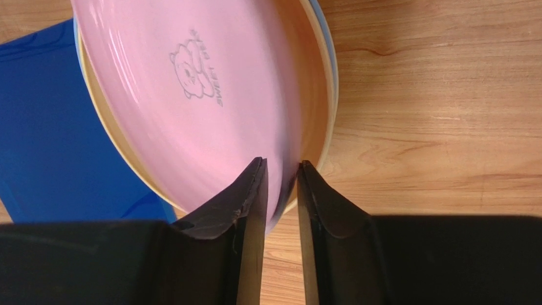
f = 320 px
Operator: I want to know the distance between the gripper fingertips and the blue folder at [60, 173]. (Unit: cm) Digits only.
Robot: 31
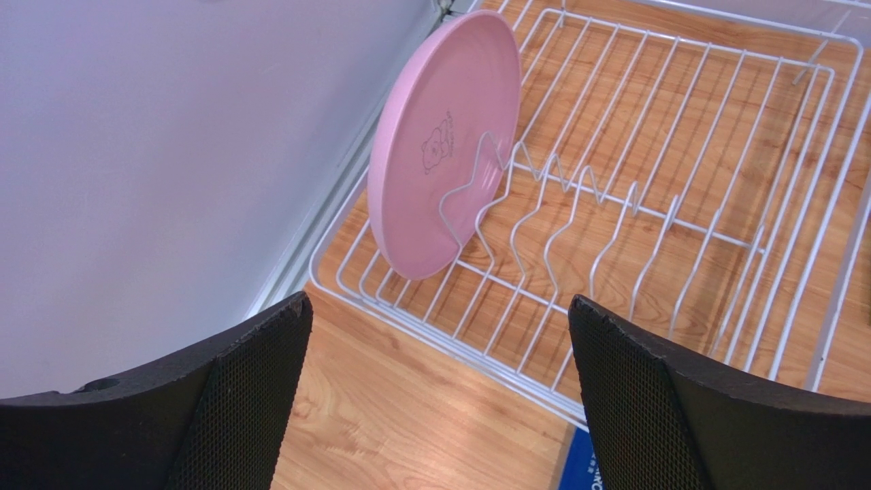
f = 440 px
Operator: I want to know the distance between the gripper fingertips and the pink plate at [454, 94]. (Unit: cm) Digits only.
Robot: 21
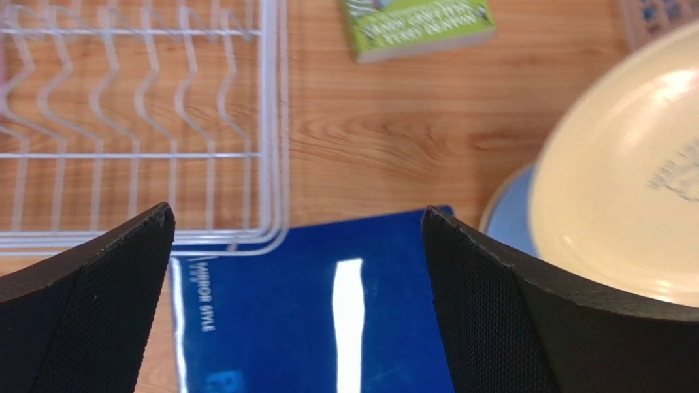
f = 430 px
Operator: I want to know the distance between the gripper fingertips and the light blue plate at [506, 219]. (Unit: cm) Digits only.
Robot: 26
